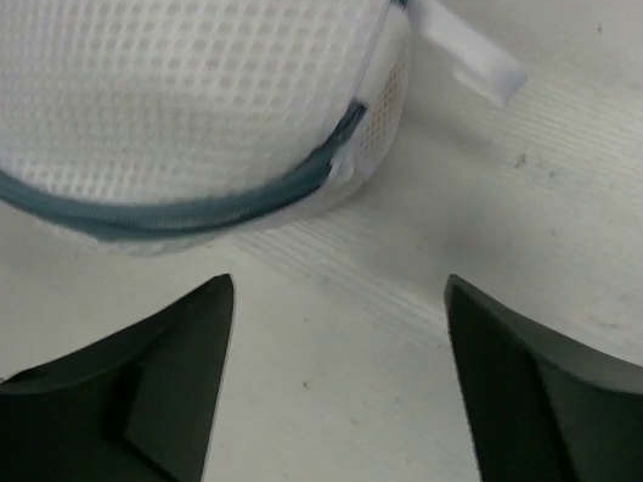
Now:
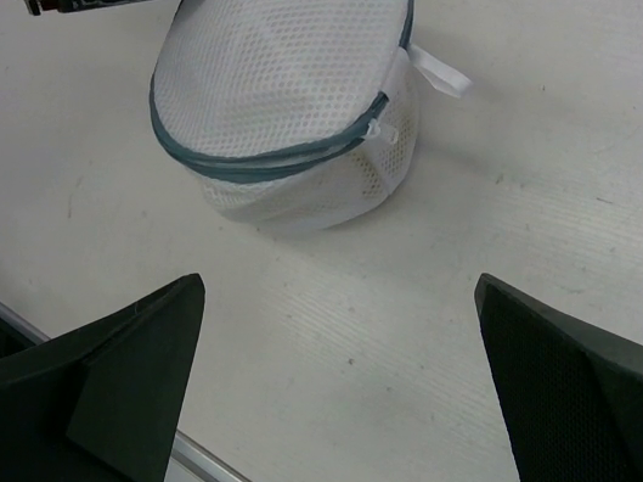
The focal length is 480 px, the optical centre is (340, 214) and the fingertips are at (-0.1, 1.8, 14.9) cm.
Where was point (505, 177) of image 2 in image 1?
[528, 159]
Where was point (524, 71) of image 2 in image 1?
[572, 0]
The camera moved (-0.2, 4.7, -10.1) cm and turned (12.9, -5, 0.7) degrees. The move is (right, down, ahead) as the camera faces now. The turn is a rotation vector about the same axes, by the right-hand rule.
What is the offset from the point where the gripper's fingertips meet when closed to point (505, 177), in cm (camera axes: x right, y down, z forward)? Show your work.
Same point in image 1: (528, 159)
Lens distortion: small
Without the rotation = (528, 159) rotated by (-12.9, 5, -0.7) degrees = (578, 265)
Shift in y = 265 - 177 = 88 px
Pixels from centre = 265 - 214 = 51 px
Depth = (focal length * move down - pixels from centre * move ahead) / shift = (480 * 4.7 - 51 * (-10.1)) / 88 = (2256 - (-515.1)) / 88 = 2771.1 / 88 = 31.5 cm
Right of the camera = (x - centre x) * depth / focal length = (505 - 340) * 31.5 / 480 = 10.8 cm
Down from the camera = (y - centre y) * depth / focal length = (177 - 214) * 31.5 / 480 = -2.4 cm
Offset = (right, down, depth) - fingertips = (10.8, -2.4, 31.5) - (-0.1, 1.8, 14.9) = (10.9, -4.2, 16.6) cm
Between the fingers? no
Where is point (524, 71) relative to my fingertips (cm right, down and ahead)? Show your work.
Same point in image 1: (572, 0)
Lens distortion: small
Without the rotation = (572, 0) rotated by (-12.9, 5, -0.7) degrees = (605, 110)
Shift in x = 605 - 524 = 81 px
Pixels from centre = 605 - 340 = 265 px
Depth = (focal length * move right - pixels from centre * move ahead) / shift = (480 * (-0.2) - 265 * (-10.1)) / 81 = (-96 - (-2676.5)) / 81 = 2580.5 / 81 = 31.9 cm
Right of the camera = (x - centre x) * depth / focal length = (524 - 340) * 31.9 / 480 = 12.2 cm
Down from the camera = (y - centre y) * depth / focal length = (71 - 214) * 31.9 / 480 = -9.5 cm
Offset = (right, down, depth) - fingertips = (12.2, -9.5, 31.9) - (-0.1, 1.8, 14.9) = (12.3, -11.3, 17.0) cm
Between the fingers? no
